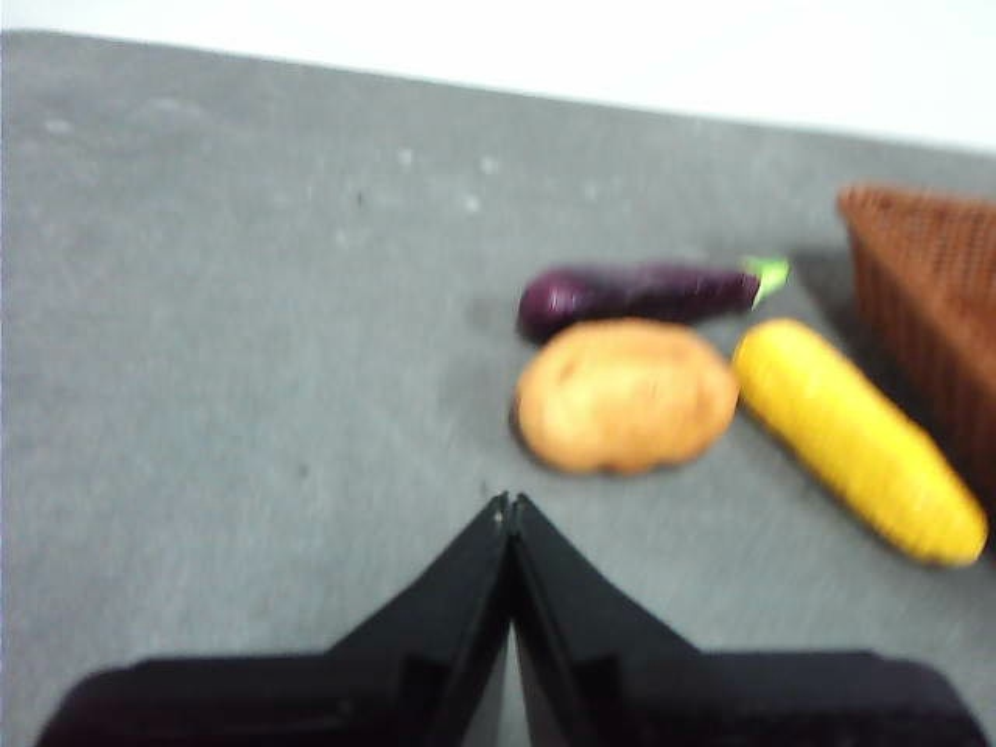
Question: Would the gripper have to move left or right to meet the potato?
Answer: right

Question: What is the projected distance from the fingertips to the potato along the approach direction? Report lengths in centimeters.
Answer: 13.8

